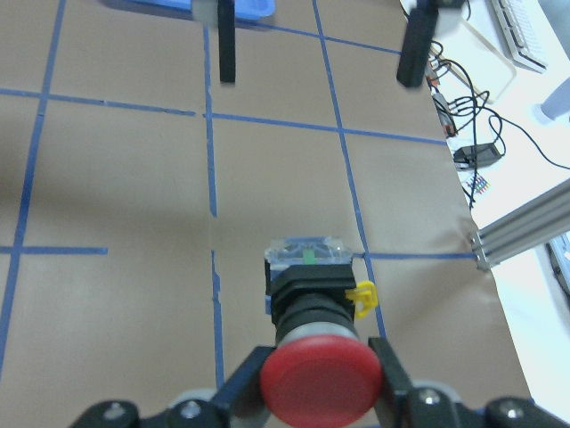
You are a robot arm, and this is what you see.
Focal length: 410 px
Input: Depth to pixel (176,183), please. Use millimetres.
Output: Approximately 600 mm.
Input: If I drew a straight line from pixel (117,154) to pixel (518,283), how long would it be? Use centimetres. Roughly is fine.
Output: It's about 73 cm.
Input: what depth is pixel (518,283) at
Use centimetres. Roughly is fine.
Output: Estimated at 76 cm.
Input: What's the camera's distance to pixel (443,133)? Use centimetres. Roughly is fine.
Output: 83 cm from the camera.
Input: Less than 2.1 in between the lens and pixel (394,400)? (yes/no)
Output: No
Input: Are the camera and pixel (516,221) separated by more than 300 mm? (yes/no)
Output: Yes
